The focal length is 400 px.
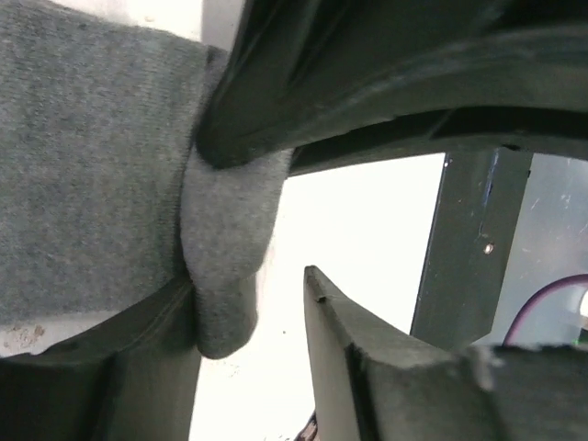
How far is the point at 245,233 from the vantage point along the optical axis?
0.120 meters

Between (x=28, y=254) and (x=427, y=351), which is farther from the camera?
(x=28, y=254)

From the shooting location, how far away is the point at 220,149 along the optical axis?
116 millimetres

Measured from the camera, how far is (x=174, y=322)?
100 millimetres

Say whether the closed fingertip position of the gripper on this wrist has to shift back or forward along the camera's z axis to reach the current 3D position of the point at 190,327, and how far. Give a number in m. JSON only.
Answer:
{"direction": "back", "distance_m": 0.028}

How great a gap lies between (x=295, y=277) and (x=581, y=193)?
424 millimetres

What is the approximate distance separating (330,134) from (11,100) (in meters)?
0.082

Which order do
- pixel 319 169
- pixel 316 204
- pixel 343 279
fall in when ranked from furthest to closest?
pixel 343 279 > pixel 316 204 > pixel 319 169

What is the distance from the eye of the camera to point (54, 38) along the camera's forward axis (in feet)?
0.332

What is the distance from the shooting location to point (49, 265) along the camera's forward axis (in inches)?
4.47

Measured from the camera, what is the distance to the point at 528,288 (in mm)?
423

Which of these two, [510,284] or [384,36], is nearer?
[384,36]

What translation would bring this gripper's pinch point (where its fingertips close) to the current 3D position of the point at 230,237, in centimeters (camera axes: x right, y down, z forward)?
(-0.4, -1.4, -2.9)

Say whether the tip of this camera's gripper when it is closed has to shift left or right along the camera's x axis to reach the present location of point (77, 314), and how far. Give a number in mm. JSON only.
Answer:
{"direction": "left", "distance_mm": 55}

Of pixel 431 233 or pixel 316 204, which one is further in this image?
pixel 431 233

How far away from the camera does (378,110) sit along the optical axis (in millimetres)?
85

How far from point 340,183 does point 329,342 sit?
0.114 metres

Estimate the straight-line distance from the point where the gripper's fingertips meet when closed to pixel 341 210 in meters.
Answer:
0.067

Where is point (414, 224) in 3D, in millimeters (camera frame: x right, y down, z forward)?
(73, 3, 248)

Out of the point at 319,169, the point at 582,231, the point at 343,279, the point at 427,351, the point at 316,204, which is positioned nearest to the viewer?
the point at 427,351

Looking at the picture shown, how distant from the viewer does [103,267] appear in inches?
4.86

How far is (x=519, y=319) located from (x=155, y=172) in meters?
0.354

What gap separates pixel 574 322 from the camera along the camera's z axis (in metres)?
0.608

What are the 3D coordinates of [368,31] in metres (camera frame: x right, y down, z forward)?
(0.015, -0.038, 0.082)

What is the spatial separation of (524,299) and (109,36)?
17.56 inches

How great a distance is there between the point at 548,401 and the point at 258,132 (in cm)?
8.7

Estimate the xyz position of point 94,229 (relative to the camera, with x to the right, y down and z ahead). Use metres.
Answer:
(-0.062, 0.003, 0.119)
